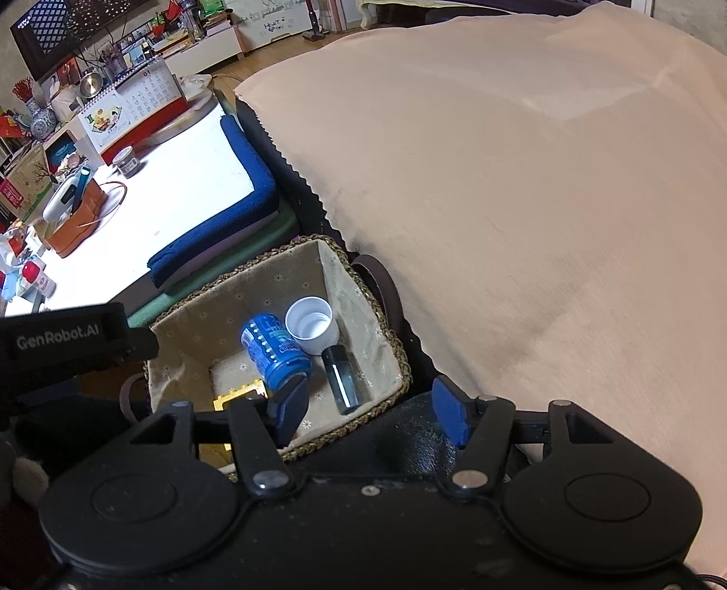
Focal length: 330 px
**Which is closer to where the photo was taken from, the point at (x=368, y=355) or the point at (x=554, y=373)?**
point at (x=554, y=373)

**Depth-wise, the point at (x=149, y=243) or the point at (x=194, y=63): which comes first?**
point at (x=149, y=243)

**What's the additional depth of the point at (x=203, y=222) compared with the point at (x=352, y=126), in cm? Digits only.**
7.3

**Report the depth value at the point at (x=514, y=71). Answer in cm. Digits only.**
35.9

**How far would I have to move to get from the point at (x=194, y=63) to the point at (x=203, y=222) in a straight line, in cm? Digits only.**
236.3

